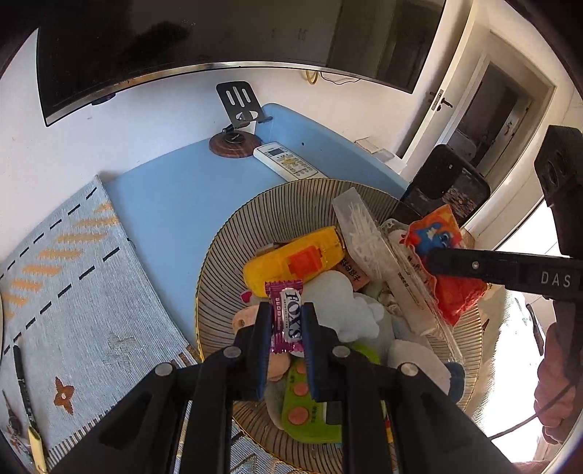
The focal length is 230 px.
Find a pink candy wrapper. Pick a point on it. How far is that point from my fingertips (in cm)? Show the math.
Where the fingertips would meet: at (285, 307), depth ~ 13.1 cm
Pink candy wrapper: at (284, 295), depth ~ 11.6 cm
Forward = object depth - fingertip depth = 11.6 - 13.1 = -1.5 cm
Right of the fingertips ~ -0.1 cm
Down from the fingertips ~ -1.1 cm
Distance = sqrt(forward**2 + right**2 + down**2) = sqrt((-1.5)**2 + (-0.1)**2 + (-1.1)**2) = 1.9 cm
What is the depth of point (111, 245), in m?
0.21
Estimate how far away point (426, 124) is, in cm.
107.2
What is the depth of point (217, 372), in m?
0.06
